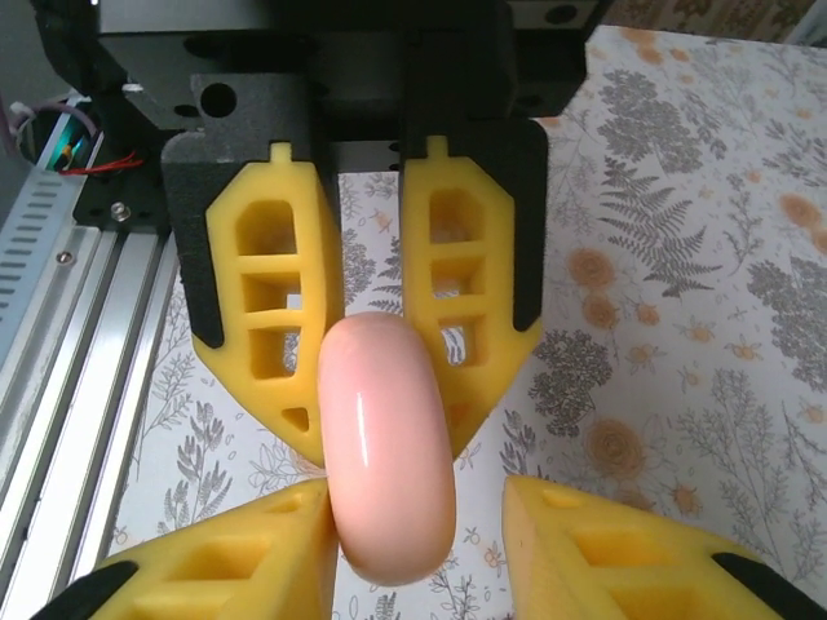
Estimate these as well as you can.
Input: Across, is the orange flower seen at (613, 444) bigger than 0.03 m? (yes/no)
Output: Yes
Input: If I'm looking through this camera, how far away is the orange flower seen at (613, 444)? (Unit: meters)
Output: 0.340 m
